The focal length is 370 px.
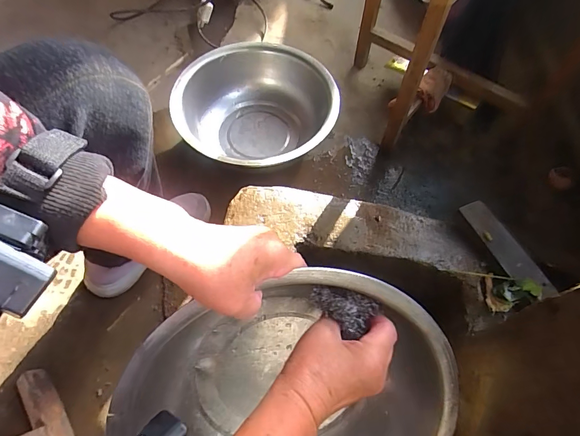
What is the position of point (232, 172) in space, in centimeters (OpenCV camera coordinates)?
(-10.5, -8.3, 68.2)

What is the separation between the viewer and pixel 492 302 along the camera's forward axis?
526 mm

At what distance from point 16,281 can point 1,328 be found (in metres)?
0.544

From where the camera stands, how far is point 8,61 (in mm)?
269

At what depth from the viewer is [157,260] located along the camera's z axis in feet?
0.820

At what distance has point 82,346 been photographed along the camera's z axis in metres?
0.616

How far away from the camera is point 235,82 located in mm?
833

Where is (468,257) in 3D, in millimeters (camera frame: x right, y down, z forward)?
(265, 59, 557)

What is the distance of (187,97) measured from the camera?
80.0 centimetres

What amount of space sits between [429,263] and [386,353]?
28.6cm

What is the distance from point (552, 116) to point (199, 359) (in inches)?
30.31

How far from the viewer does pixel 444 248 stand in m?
0.566

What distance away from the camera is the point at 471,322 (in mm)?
523

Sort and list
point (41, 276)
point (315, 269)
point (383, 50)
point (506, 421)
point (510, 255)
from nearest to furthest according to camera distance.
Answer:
point (41, 276), point (315, 269), point (506, 421), point (510, 255), point (383, 50)

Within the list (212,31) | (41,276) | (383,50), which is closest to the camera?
(41,276)

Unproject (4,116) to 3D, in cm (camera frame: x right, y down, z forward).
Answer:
(-16.9, -6.0, 22.3)

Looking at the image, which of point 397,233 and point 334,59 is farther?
point 334,59

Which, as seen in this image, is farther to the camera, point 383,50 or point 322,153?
point 383,50

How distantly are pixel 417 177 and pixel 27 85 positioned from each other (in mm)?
687

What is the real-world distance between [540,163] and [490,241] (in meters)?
0.383

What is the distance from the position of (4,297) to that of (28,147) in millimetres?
87

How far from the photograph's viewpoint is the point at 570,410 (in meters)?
0.312

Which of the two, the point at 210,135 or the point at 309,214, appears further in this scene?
the point at 210,135
